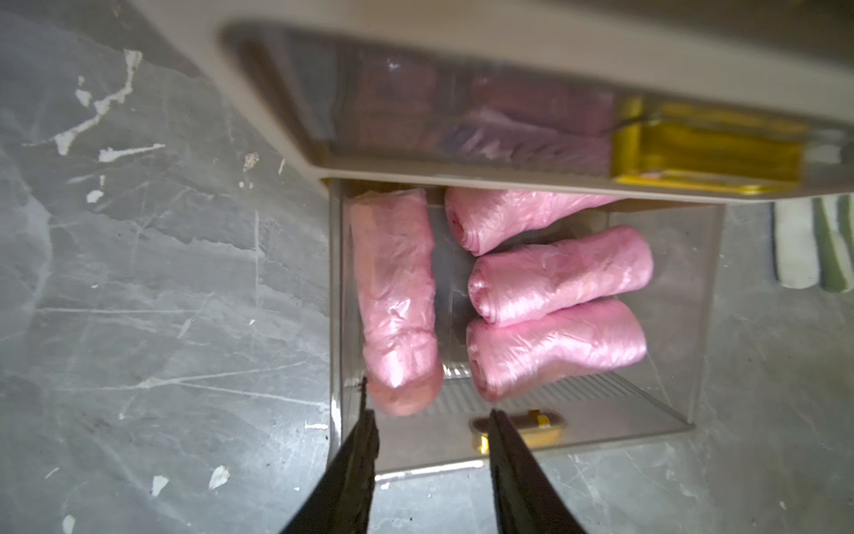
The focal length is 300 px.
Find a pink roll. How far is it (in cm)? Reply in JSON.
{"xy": [532, 281], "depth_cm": 14.9}
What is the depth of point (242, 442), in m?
0.172
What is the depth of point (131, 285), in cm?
15.7
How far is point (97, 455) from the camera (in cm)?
15.7
